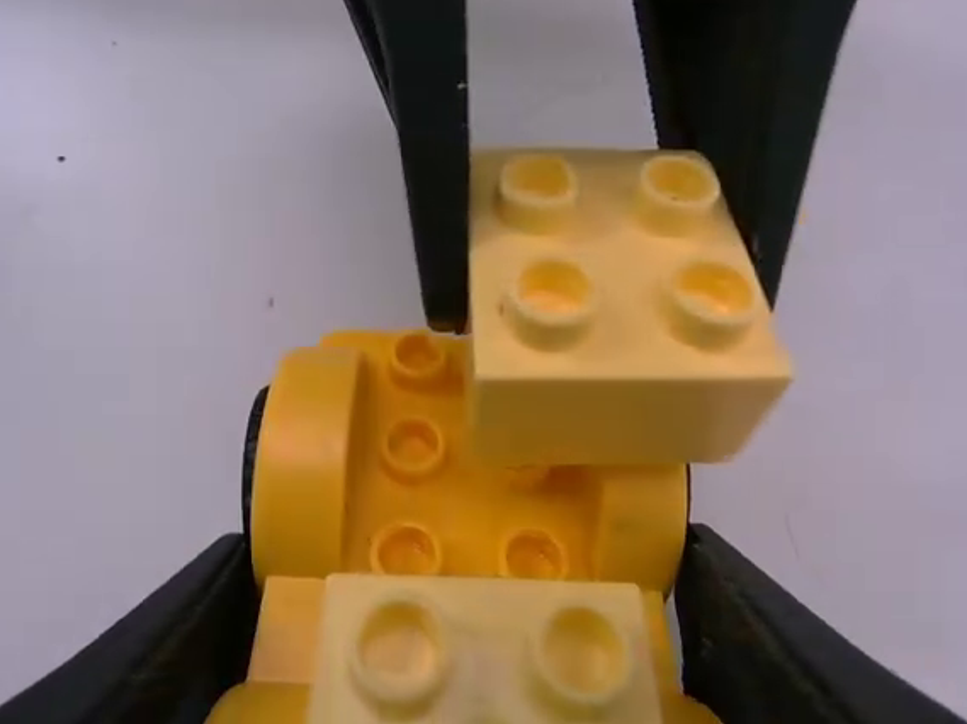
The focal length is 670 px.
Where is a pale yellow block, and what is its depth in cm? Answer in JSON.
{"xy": [610, 396], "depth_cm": 6.9}
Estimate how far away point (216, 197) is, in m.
0.155
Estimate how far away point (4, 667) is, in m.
0.091
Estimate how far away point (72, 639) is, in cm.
9.4
